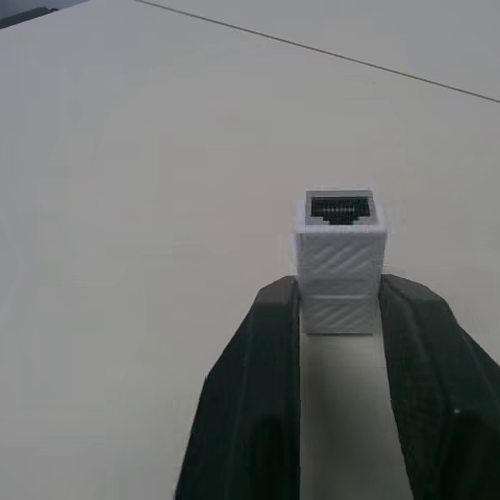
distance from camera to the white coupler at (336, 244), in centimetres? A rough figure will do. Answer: Depth: 9 cm.
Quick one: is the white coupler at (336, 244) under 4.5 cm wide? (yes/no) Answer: Yes
